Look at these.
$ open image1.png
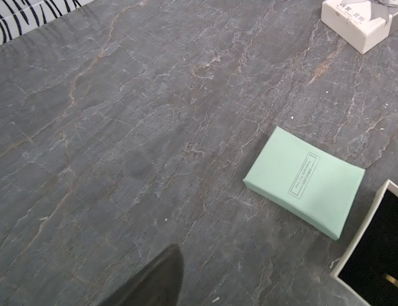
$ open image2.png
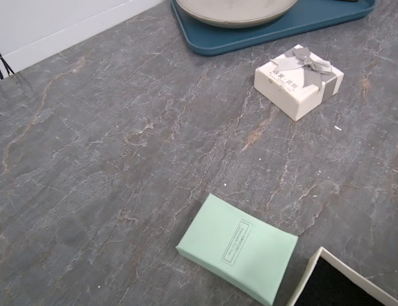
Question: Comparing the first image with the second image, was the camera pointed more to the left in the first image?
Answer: yes

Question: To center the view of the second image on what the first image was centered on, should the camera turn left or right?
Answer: left

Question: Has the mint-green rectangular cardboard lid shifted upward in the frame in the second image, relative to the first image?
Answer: no

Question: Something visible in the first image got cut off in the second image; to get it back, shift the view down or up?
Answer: down

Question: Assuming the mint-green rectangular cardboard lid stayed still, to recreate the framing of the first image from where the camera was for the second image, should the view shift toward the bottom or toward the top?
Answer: toward the bottom

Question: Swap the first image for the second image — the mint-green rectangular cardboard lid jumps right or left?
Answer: left

